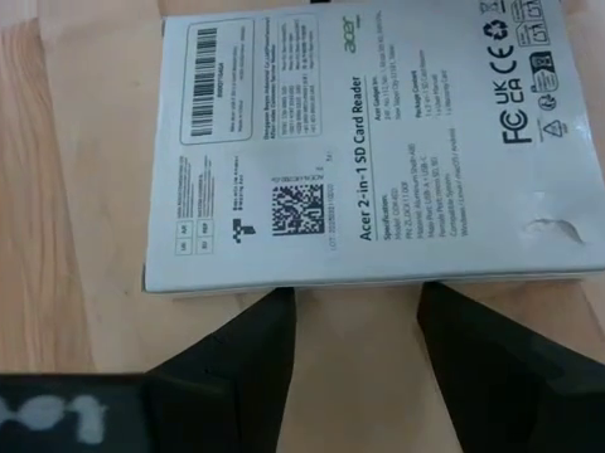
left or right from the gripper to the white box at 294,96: left
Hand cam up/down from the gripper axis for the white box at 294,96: up
